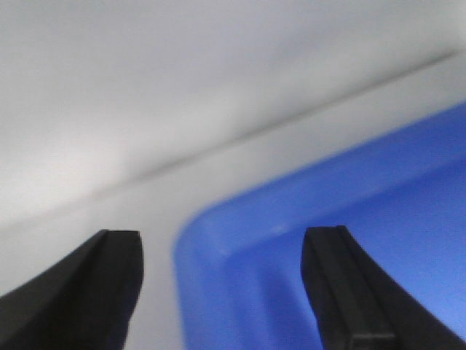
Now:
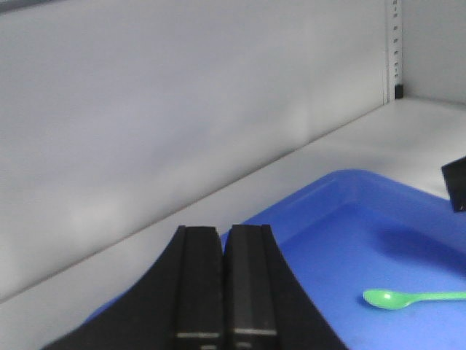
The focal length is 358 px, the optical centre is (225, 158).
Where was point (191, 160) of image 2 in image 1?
[318, 58]
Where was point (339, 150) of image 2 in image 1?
out of view
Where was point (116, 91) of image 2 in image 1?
out of view
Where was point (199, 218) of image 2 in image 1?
[322, 129]
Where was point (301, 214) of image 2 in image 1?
out of view
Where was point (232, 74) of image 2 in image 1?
out of view
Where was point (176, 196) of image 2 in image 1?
[294, 102]
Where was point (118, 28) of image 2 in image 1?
out of view
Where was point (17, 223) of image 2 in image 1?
[124, 115]
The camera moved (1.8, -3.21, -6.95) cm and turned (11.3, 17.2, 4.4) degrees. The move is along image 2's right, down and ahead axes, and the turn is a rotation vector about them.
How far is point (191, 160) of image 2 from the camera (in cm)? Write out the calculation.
Match in image 1: (318, 58)
Lens distortion: small
Corrected for the turn = (318, 58) rotated by (-11.3, -17.2, -4.4) degrees = (202, 131)
Shift in y = 131 - 160 = -29 px
Pixels from centre = 131 - 158 = -27 px
Depth = (focal length · move down - pixels from centre · move ahead) / shift = (358 · (-3.21) - (-27) · (-6.95)) / (-29) = (-1149.18 - 187.65) / (-29) = -1336.83 / (-29) = 46.1 cm
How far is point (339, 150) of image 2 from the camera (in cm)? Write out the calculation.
Match in image 1: out of view, so can't triangulate
Depth by eye ≈ 51.7 cm
